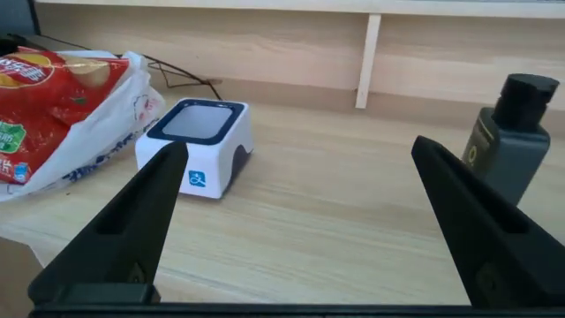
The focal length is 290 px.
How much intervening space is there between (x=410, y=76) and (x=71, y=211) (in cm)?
53.7

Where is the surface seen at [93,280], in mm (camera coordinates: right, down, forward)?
(-40, 26, 61)

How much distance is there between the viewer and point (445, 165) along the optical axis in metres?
0.10

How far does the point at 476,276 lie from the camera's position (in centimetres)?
8.1

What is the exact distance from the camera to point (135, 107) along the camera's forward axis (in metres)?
0.36

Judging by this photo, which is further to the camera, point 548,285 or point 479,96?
point 479,96

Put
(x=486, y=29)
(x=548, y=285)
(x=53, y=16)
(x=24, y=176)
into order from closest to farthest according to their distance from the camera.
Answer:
(x=548, y=285)
(x=24, y=176)
(x=486, y=29)
(x=53, y=16)

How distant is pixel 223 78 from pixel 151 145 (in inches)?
15.43

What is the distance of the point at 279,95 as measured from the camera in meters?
0.55

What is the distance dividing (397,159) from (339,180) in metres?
0.09

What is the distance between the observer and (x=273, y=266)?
23.0cm

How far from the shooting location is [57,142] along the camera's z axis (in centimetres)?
33.2

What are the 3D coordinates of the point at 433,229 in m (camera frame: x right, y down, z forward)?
(0.138, 0.065, 0.263)

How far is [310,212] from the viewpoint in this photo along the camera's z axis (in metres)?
0.28

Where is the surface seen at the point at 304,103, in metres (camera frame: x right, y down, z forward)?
(0.039, -0.096, 0.512)

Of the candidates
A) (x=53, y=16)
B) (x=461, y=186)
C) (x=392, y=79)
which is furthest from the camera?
(x=53, y=16)

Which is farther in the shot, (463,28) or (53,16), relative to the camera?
(53,16)

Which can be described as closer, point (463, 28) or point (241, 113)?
point (241, 113)

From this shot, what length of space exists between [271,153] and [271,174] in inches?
1.82

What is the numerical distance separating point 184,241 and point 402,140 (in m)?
0.30

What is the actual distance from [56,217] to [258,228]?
0.19 metres

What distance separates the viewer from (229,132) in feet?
0.97

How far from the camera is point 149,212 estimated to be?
3.33 inches
